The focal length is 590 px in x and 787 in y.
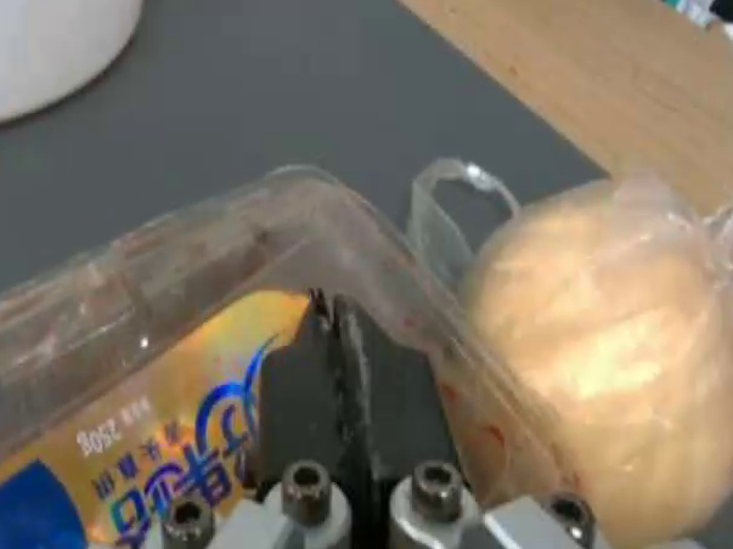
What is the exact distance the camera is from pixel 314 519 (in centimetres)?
8.7

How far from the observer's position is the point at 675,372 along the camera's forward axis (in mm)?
146

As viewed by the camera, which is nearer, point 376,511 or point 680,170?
point 376,511

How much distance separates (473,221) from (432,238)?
0.029 metres

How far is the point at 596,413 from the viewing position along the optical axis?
0.147 meters

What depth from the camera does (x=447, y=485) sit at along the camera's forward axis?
0.091 metres

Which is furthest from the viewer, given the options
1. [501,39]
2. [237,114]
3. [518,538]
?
[501,39]

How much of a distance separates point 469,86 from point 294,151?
11.1 centimetres

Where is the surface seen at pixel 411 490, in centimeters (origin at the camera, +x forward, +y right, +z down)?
(9.2, 0.7, 2.5)

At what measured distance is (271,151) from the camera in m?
0.226

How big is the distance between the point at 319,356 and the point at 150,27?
18.5 centimetres

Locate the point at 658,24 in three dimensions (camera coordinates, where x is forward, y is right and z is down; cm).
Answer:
(43.8, 19.3, -12.5)

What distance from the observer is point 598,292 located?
0.149 m

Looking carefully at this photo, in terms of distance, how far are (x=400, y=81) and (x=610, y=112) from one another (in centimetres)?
12.0

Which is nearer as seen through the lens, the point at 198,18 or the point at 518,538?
the point at 518,538

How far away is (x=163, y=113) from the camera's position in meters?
0.221

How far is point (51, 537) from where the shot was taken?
9.8 cm

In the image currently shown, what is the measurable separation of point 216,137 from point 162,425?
0.124 metres

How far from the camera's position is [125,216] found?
0.603 ft

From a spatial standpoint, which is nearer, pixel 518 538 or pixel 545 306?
pixel 518 538

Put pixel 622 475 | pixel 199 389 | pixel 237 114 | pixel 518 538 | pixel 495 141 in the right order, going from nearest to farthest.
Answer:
pixel 518 538, pixel 199 389, pixel 622 475, pixel 237 114, pixel 495 141

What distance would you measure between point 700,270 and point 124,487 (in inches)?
5.33

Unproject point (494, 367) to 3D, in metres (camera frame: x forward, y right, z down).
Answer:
(0.152, 0.031, 0.017)
